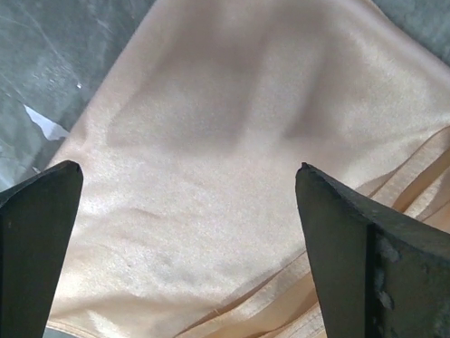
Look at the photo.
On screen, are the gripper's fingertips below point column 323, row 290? no
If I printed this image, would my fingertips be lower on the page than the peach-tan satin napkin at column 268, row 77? yes
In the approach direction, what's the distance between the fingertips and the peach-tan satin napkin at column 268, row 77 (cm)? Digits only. 3.7
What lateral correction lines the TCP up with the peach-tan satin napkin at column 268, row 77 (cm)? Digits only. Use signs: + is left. -3.3
